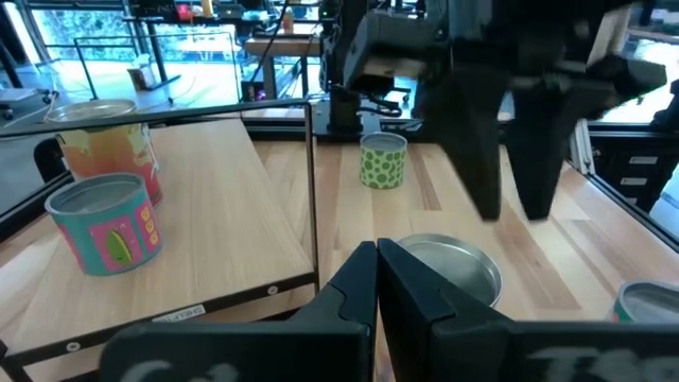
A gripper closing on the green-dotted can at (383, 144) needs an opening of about 2.3 in.
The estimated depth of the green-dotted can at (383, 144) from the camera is 18.5 in.
